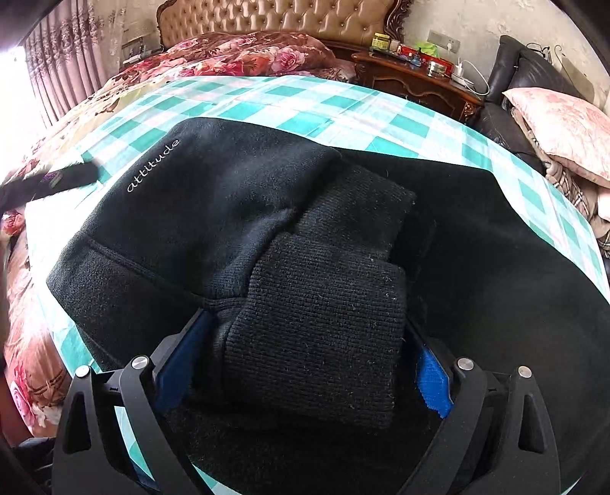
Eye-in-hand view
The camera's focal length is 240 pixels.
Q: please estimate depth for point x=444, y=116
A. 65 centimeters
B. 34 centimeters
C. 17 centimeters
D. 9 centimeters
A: B
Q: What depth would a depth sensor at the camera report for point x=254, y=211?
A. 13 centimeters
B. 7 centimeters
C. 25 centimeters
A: A
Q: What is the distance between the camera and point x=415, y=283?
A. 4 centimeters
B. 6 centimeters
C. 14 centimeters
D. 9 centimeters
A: C
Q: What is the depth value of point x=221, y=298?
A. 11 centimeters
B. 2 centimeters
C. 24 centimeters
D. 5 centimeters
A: A
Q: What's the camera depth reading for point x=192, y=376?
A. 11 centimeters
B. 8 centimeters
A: B
